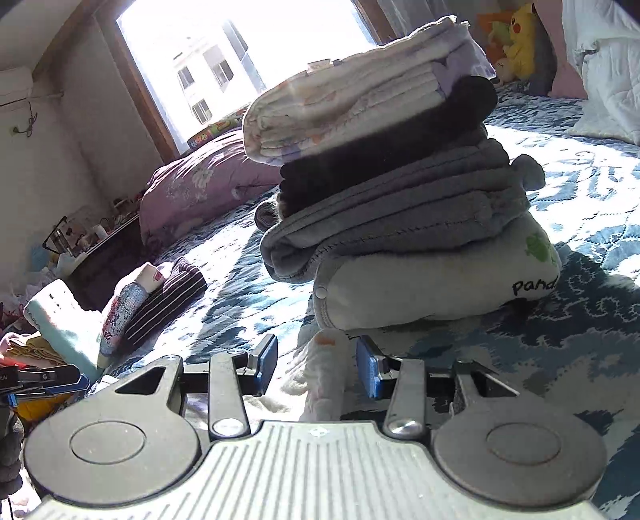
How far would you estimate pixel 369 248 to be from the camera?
0.771 feet

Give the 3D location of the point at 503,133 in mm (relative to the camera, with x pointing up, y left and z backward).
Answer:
(310, -425, -525)

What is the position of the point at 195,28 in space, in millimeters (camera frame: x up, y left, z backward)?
(1430, 714, -1218)

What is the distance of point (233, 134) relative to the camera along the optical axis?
1236mm

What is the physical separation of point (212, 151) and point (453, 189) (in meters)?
1.156

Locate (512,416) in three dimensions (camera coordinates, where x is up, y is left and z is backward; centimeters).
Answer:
(-3.4, -4.6, -5.2)

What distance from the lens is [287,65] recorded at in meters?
1.292

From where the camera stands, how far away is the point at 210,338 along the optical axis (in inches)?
13.34

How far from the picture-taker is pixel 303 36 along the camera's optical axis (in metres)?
1.178

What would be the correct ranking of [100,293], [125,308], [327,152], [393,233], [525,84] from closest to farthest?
1. [393,233]
2. [327,152]
3. [125,308]
4. [525,84]
5. [100,293]

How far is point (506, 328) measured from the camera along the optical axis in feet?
0.573

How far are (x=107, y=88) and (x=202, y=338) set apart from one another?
2.167m

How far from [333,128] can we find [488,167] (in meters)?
0.137

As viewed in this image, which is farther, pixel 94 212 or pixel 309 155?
pixel 94 212

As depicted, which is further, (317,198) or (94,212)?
(94,212)

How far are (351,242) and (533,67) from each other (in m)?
1.342

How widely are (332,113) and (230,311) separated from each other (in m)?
0.267

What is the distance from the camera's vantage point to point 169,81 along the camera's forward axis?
1403 millimetres

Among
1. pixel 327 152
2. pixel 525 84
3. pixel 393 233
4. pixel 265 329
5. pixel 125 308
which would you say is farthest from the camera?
pixel 525 84

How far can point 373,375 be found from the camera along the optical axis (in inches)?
3.68

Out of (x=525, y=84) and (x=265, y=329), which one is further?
(x=525, y=84)

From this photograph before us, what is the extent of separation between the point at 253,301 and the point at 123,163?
6.690 feet

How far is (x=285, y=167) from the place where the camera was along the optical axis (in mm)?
278
